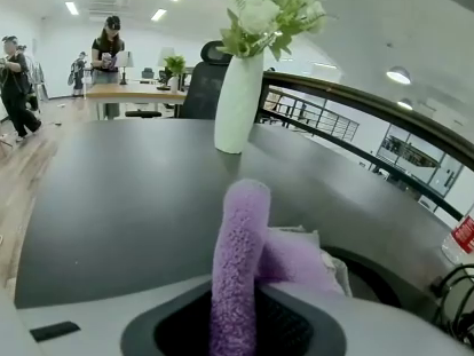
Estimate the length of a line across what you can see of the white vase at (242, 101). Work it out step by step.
Actual span: about 7.2 cm
Opposite edges: (218, 97), (258, 105)
Span in the image = sqrt((258 - 218)^2 + (105 - 97)^2) = 41 px
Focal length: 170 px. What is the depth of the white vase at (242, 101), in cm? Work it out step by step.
Depth = focal length * actual span / span in the image = 170 * 7.2 / 41 = 29.9 cm
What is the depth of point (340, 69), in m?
3.539
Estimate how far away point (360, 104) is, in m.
0.565
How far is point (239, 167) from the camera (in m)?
0.293
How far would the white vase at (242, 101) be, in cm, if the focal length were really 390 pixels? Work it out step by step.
Depth = focal length * actual span / span in the image = 390 * 7.2 / 41 = 68.5 cm
